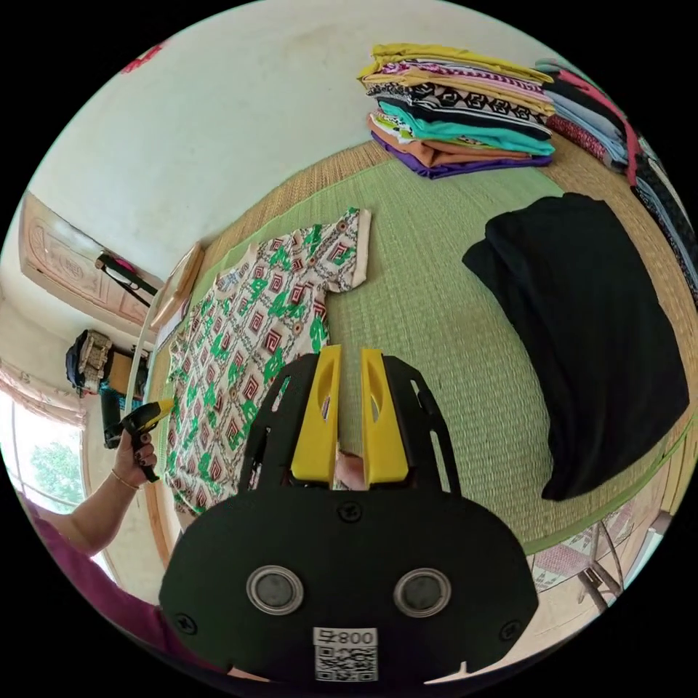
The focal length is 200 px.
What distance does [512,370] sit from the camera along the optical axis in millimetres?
170

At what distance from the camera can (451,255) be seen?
0.776 feet

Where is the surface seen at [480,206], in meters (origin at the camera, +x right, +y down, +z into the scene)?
(0.206, -0.232, 0.233)

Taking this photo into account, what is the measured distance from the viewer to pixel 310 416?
0.077 metres

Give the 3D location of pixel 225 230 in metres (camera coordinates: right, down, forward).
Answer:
(-0.564, -0.552, 0.714)

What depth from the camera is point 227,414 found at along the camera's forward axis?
0.351 meters

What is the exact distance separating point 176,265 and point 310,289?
107.3cm

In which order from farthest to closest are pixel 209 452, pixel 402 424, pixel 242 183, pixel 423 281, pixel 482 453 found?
pixel 242 183
pixel 209 452
pixel 423 281
pixel 482 453
pixel 402 424

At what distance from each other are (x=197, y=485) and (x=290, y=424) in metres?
0.473

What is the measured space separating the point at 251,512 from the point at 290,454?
0.025 m

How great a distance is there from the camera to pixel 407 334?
0.236 m

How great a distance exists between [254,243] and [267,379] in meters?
0.424

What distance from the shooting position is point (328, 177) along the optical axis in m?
0.455

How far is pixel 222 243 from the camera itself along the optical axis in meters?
0.670

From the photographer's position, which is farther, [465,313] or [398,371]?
[465,313]

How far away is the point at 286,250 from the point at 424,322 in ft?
1.150

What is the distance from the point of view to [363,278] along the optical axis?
0.288 metres

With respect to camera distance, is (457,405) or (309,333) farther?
(309,333)

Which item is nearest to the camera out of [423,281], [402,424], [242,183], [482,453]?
[402,424]

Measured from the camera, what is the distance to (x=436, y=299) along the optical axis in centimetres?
23.1

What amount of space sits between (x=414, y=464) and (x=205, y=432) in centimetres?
48.5

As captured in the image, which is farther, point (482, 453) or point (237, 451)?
point (237, 451)

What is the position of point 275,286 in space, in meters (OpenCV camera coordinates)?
(-0.159, -0.143, 0.398)
